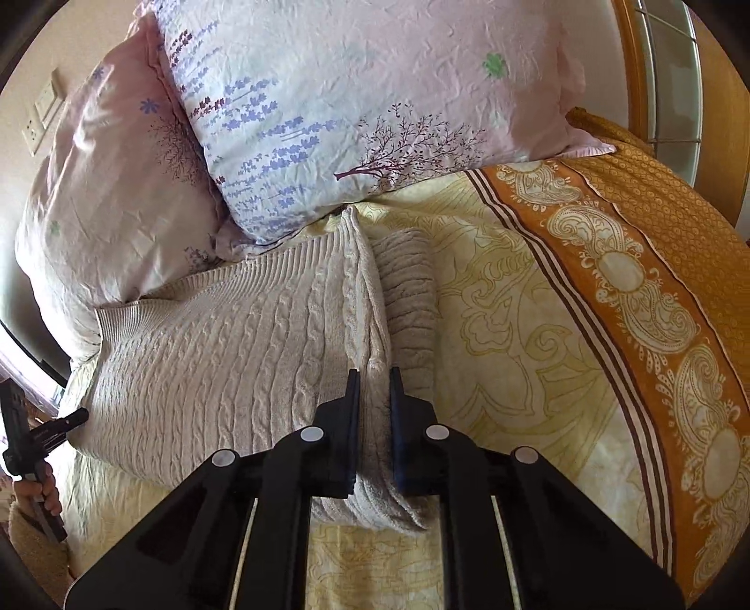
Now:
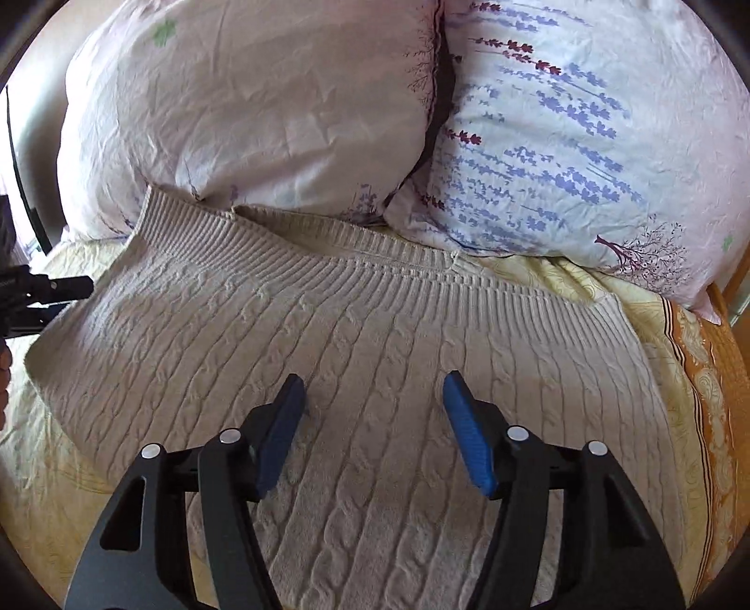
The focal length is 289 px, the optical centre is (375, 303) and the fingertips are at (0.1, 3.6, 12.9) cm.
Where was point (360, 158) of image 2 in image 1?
[173, 237]
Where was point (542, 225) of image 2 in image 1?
[290, 200]
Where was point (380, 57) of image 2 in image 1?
[147, 177]
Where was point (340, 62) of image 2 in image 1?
[132, 196]
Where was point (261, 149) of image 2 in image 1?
[129, 263]
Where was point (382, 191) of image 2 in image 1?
[199, 245]
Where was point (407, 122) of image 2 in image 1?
[183, 200]
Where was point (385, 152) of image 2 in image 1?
[182, 226]
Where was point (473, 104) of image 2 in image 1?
[207, 160]
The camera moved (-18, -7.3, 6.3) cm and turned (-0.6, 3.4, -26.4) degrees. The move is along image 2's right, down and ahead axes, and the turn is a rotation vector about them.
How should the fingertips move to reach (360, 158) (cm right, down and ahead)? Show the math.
Same point in image 1: (173, 237)
Lens distortion: too large to triangulate
Depth ≈ 19.2 cm
Right of the camera ≈ -1.1 cm
Down from the camera ≈ -10.6 cm
From the fingertips = (right, down, depth) - fingertips = (-1.1, -10.6, 19.2) - (0.1, 3.6, 12.9) = (-1.2, -14.2, 6.3) cm
Between the fingers? no
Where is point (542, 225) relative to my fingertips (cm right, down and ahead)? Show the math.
Same point in image 1: (290, 200)
Lens distortion: too large to triangulate
Depth ≈ 19.9 cm
Right of the camera ≈ 13.5 cm
Down from the camera ≈ -6.3 cm
From the fingertips = (right, down, depth) - fingertips = (13.5, -6.3, 19.9) - (0.1, 3.6, 12.9) = (13.4, -9.9, 7.0) cm
Between the fingers? no
